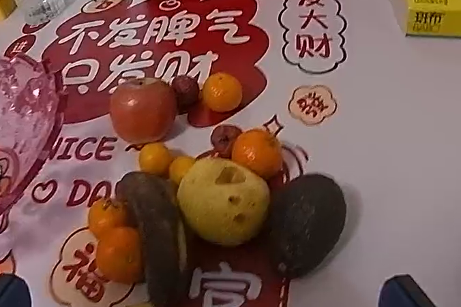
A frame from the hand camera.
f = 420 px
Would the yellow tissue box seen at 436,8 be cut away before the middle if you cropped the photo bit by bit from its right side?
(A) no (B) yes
B
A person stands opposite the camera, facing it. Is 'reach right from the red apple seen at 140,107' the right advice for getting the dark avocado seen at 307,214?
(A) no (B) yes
A
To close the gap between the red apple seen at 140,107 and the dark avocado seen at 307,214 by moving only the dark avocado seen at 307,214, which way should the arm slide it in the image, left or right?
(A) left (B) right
A
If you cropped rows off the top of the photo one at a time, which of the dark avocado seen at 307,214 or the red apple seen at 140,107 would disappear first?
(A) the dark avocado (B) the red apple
B
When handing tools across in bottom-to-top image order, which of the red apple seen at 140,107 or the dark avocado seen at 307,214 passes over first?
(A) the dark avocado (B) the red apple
A
